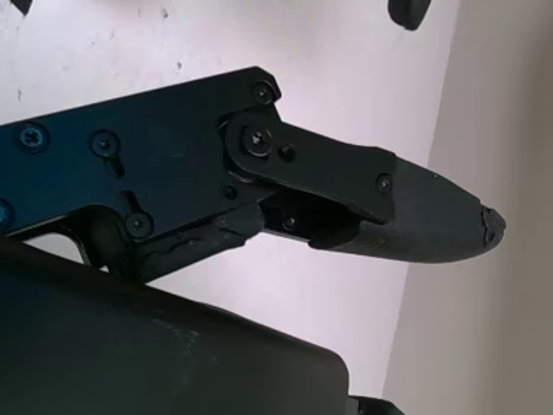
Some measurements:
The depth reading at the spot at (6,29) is 0.199 m.
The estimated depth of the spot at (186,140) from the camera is 0.086 m.
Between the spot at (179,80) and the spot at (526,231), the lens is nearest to the spot at (179,80).
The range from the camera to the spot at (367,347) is 0.609 m.
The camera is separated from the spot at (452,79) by 0.893 m.
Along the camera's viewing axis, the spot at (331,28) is 0.446 m out.
